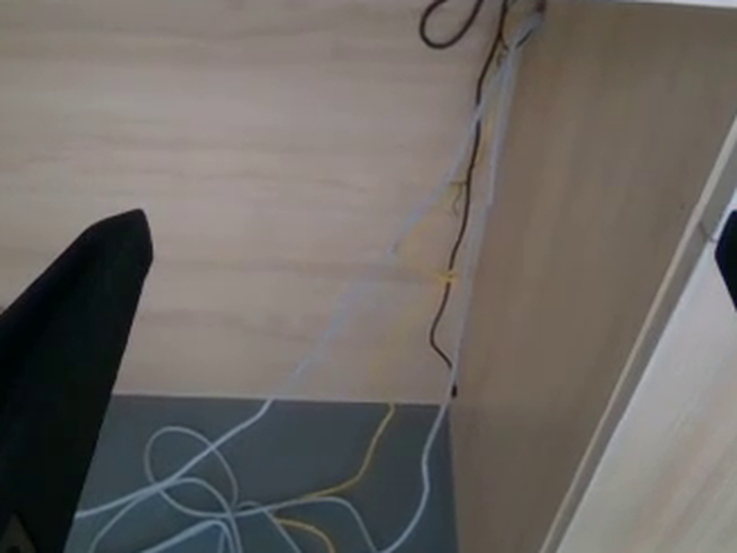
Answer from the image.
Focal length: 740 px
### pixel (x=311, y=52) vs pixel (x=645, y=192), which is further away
pixel (x=311, y=52)

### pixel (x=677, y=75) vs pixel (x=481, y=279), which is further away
pixel (x=481, y=279)

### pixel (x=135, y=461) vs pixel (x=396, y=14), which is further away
pixel (x=135, y=461)

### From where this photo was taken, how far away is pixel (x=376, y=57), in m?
about 0.856 m

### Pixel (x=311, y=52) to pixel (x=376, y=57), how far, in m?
about 0.075 m

